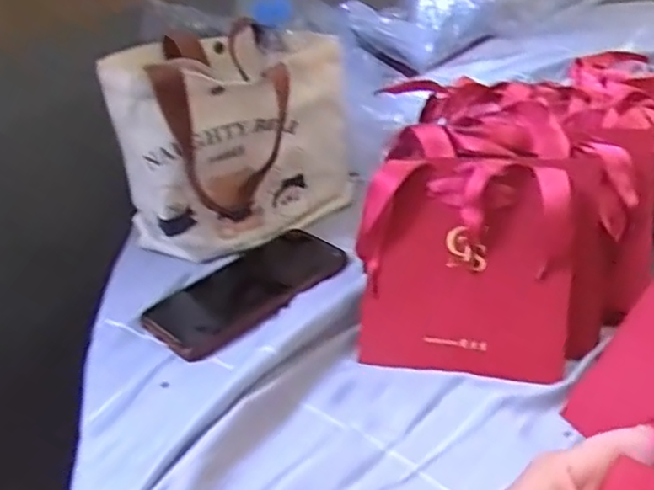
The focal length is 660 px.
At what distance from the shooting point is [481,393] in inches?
16.52

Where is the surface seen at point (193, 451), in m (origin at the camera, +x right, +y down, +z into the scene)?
(-0.079, 0.122, 0.390)

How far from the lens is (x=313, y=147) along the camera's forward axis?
0.623 metres

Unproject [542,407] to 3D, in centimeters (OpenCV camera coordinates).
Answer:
(13.5, 10.2, 40.5)

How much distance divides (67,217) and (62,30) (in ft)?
1.414

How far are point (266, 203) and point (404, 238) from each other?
187 mm

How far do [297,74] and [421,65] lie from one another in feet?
1.359

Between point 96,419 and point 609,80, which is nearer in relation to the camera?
point 96,419

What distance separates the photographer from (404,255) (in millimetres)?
464

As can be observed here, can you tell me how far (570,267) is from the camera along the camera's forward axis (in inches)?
16.98

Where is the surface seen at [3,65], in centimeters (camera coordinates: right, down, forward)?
(-42.5, -23.6, 90.0)

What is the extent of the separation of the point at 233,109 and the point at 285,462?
1.001 ft

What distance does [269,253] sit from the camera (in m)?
0.648

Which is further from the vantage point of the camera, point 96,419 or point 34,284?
point 34,284

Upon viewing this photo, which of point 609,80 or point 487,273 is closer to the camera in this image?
point 487,273

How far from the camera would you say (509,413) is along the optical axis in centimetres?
40.4

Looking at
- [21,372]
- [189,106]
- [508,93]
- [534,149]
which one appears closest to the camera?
[534,149]

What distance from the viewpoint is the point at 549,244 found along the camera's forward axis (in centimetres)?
43.5

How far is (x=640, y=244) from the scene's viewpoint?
46.8cm

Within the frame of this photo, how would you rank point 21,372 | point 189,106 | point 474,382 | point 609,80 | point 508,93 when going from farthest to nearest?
point 21,372, point 609,80, point 508,93, point 189,106, point 474,382

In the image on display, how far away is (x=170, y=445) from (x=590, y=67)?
2.125 ft

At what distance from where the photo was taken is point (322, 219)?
640 millimetres

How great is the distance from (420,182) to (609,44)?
28.18 inches
